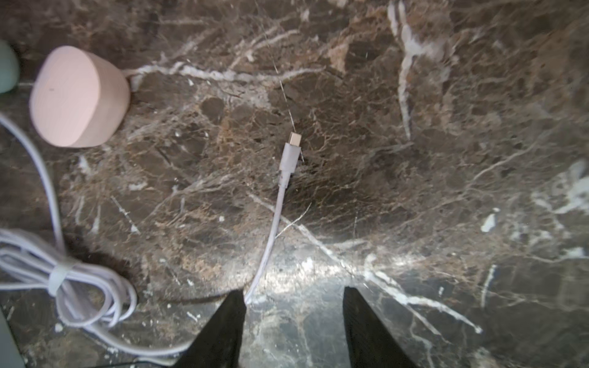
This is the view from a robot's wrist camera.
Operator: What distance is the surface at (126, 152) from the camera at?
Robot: 5.9 inches
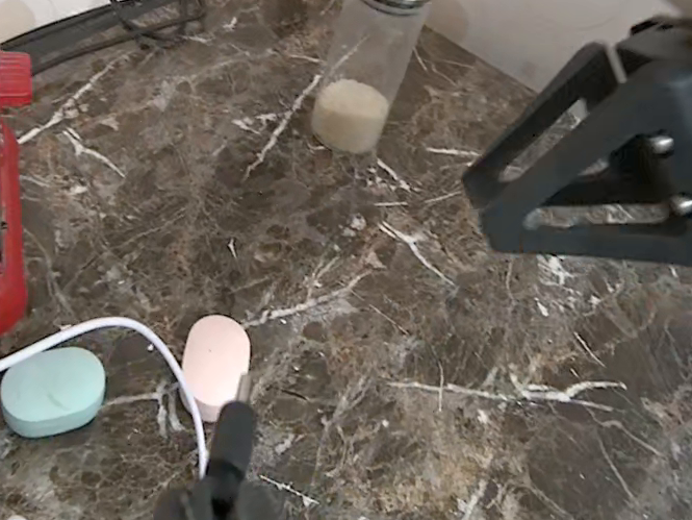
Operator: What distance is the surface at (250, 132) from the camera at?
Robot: 24.1 inches
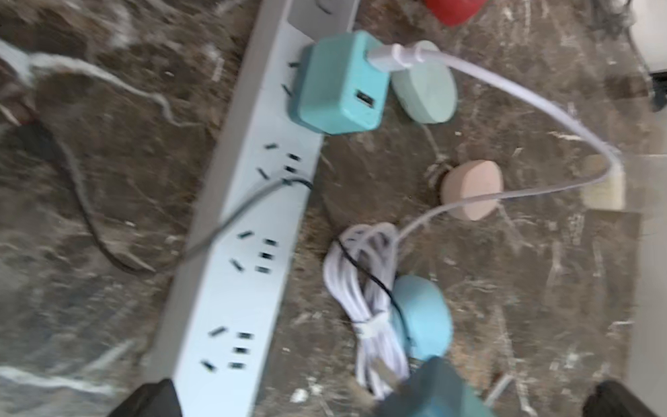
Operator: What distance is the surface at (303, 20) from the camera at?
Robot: 9.1 inches
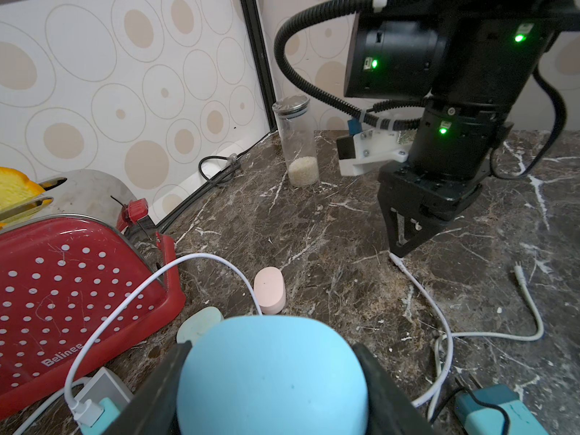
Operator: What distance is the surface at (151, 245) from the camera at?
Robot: 13.3 inches
